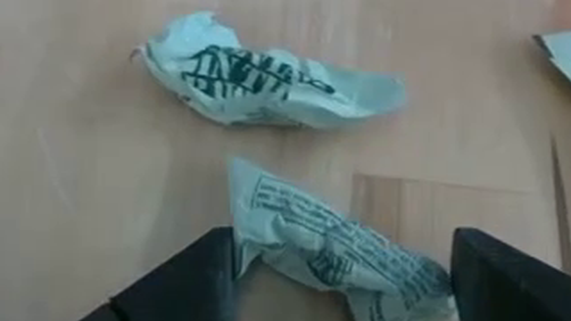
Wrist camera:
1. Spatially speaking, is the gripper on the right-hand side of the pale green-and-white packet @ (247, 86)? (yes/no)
Yes
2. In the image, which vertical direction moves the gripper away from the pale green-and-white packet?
Down
